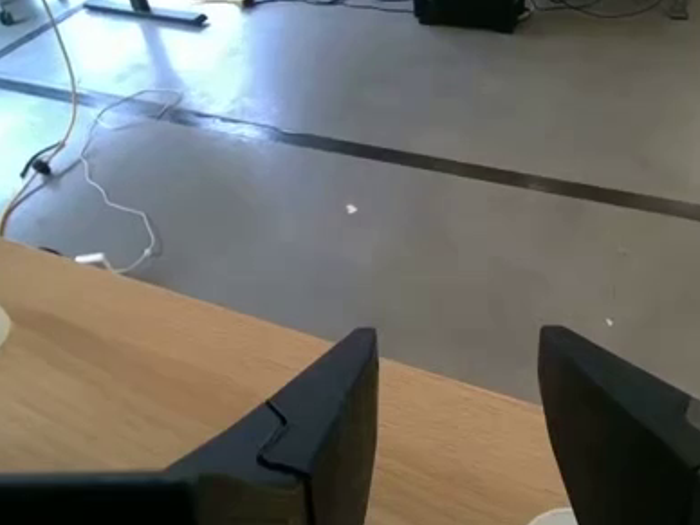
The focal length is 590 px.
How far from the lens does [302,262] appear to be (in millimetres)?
1680

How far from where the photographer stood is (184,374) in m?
0.255

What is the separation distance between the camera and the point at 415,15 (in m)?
2.667

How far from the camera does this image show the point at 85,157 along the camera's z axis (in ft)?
7.194

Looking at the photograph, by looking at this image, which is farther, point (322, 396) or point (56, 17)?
point (56, 17)

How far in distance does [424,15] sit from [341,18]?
40.0cm

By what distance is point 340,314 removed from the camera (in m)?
1.529

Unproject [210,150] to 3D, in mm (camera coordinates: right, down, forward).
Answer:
(-490, -399, 2128)

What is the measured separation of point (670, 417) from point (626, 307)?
1501 millimetres

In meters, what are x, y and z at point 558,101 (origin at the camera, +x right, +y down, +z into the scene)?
(0.767, -0.592, 2.068)

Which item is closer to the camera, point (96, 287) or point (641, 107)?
point (96, 287)

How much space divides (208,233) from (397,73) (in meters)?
1.054

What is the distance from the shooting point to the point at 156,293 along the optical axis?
29.0cm

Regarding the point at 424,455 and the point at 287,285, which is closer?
the point at 424,455

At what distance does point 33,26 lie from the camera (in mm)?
3041

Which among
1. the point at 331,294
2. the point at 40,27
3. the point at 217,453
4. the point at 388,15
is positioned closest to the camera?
the point at 217,453

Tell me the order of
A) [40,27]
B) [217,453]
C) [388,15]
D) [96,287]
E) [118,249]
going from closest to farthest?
[217,453], [96,287], [118,249], [388,15], [40,27]

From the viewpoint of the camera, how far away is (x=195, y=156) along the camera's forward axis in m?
2.112

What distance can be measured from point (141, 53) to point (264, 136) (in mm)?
973

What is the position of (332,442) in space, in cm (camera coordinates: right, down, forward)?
(-0.2, 2.0, 6.7)

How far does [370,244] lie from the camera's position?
1.696m

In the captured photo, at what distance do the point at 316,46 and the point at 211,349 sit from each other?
251.3 centimetres

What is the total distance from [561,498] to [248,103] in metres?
2.283
